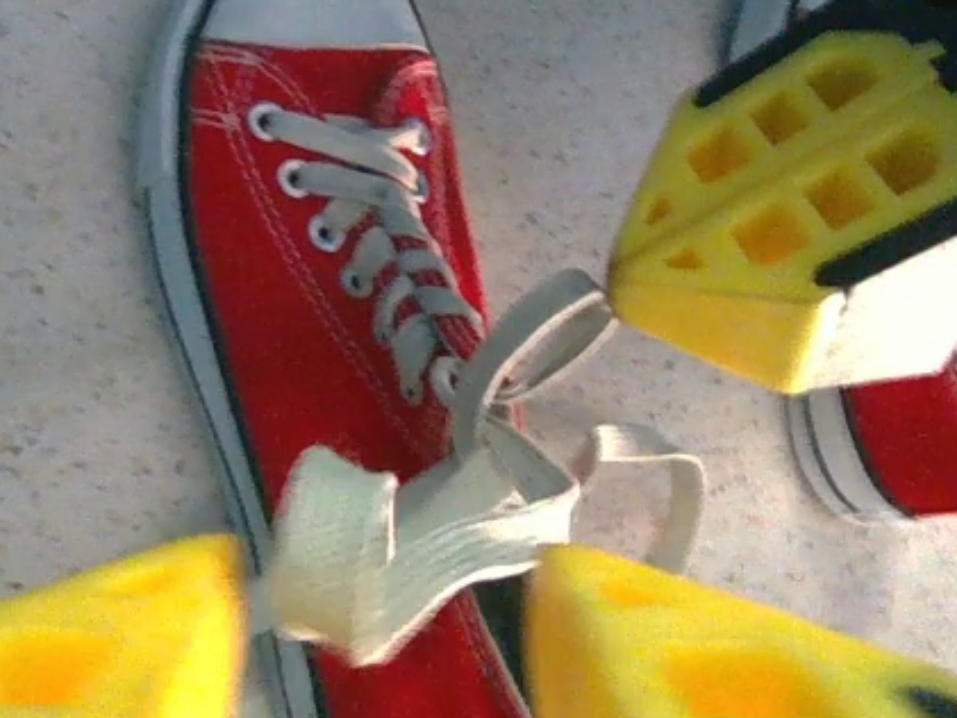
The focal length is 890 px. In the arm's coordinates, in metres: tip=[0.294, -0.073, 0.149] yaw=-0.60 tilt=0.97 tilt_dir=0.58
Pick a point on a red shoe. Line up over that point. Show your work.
Red shoe: pixel (323, 323)
Spot straight below the gripper: (321, 595)
Gap right in the picture ≈ 0.040 m
Gap up in the picture ≈ 0.067 m
Picture right, in the arm's axes = (cos(yaw), sin(yaw)) = (cos(-0.60), sin(-0.60)) = (0.825, -0.565)
Picture up, in the arm's axes = (-sin(yaw), cos(yaw)) = (0.565, 0.825)
Move = gap right * picture right + gap up * picture up = 0.040 * (0.825, -0.565) + 0.067 * (0.565, 0.825) = (0.071, 0.033) m
Goal = tip + move = (0.294, -0.073) + (0.071, 0.033) = (0.365, -0.040) m
Length of the move = sqrt(0.071^2 + 0.033^2) = 0.078 m
Lined up before the move (within 0.02 m)? 0.078 >= 0.02, so no
